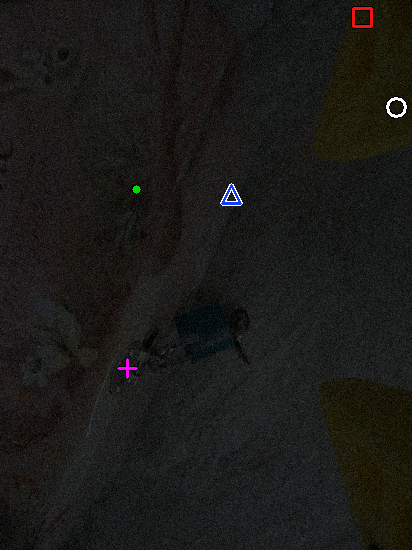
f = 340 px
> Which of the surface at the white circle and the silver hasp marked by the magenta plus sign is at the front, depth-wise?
The surface at the white circle.
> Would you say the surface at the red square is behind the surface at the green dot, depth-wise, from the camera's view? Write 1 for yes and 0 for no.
0
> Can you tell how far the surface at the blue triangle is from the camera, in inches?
6.6 in.
